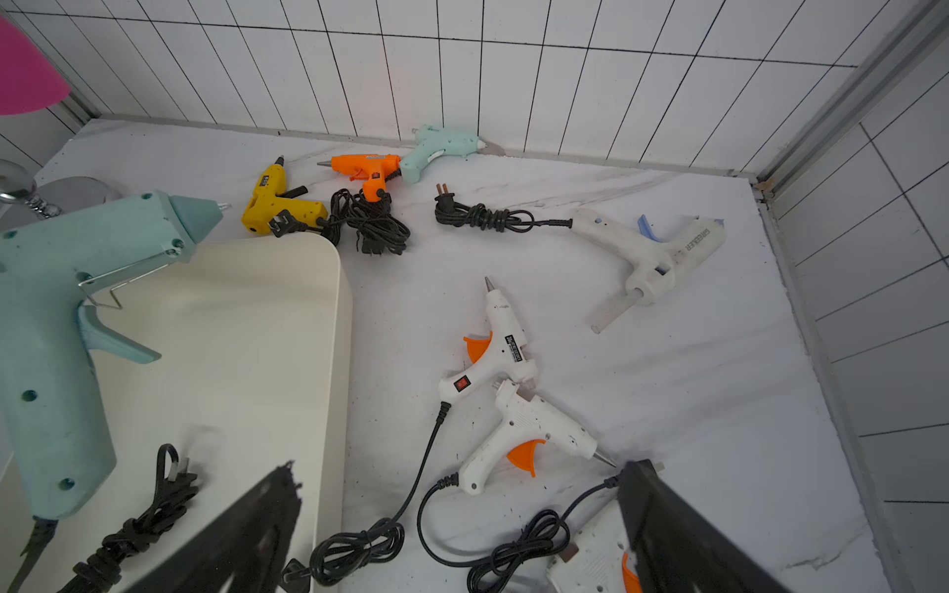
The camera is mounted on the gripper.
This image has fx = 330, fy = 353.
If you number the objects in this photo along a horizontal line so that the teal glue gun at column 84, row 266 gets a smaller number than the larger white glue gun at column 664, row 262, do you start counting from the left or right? left
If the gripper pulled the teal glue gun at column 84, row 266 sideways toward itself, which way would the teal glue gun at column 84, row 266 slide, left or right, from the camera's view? right
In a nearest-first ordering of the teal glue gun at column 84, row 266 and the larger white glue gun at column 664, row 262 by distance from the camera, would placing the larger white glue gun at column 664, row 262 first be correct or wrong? wrong
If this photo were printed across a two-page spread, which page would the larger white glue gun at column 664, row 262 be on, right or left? right
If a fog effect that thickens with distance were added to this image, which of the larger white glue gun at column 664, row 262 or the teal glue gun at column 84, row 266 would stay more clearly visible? the teal glue gun
